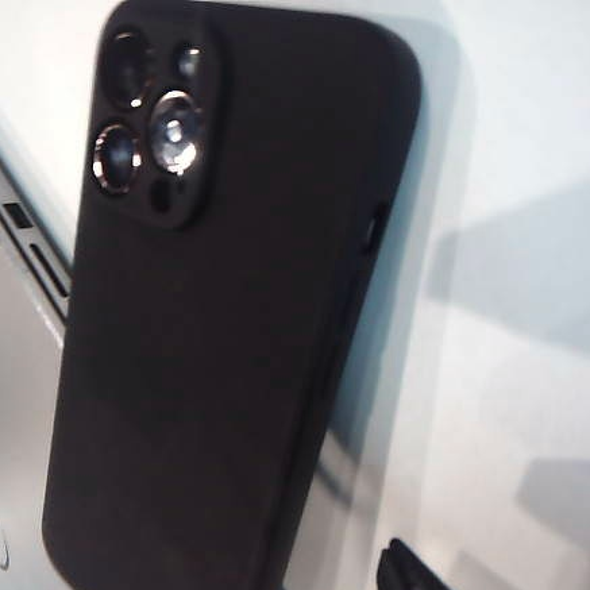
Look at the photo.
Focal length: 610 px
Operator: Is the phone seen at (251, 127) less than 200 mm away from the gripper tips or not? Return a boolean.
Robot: true
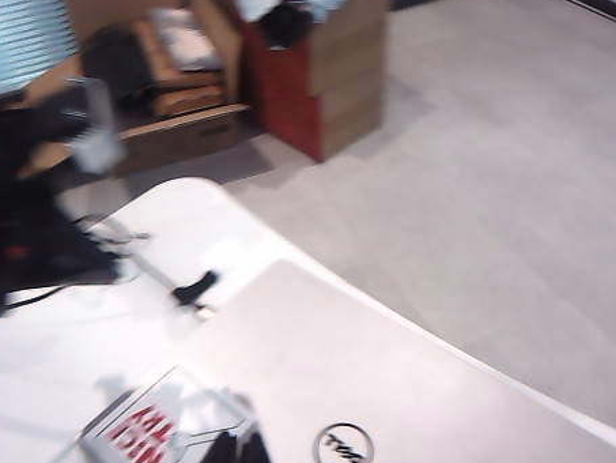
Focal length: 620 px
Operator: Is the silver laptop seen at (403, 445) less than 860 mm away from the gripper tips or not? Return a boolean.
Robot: true
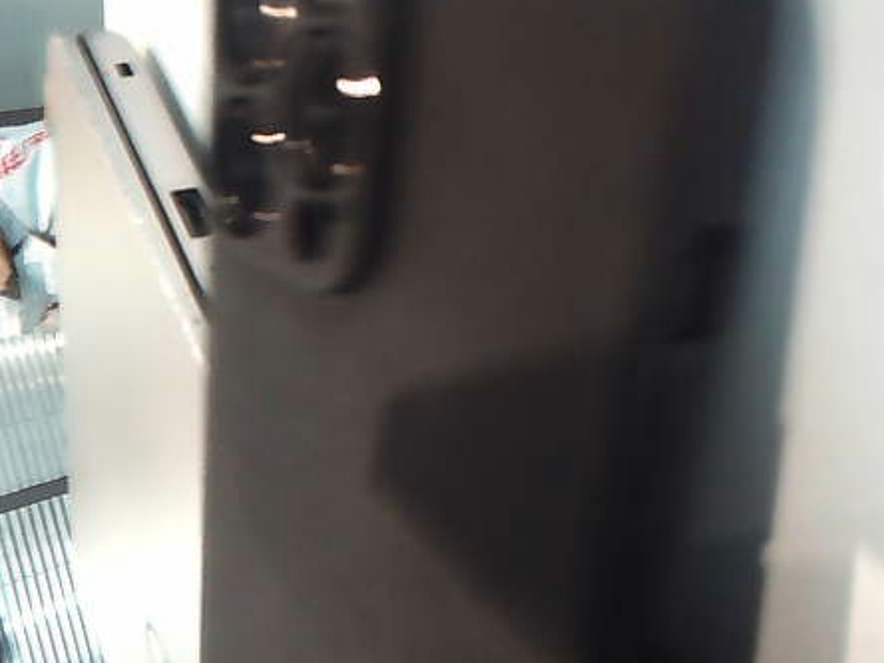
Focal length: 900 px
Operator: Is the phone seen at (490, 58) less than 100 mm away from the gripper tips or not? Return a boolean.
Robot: true
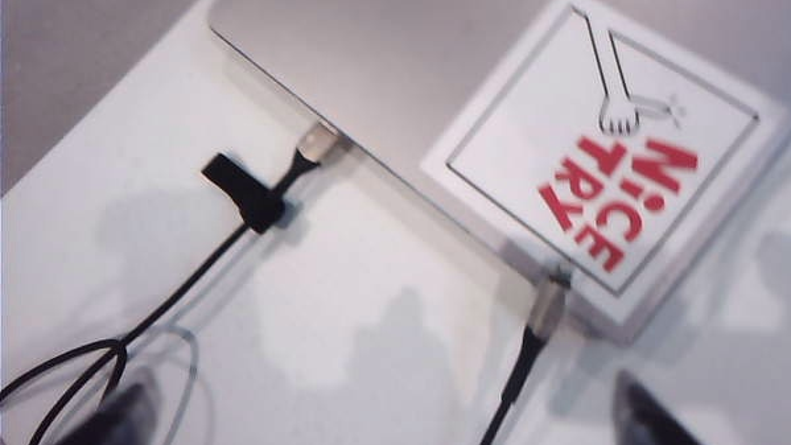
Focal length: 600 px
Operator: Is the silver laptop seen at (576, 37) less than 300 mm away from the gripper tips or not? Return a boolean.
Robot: true
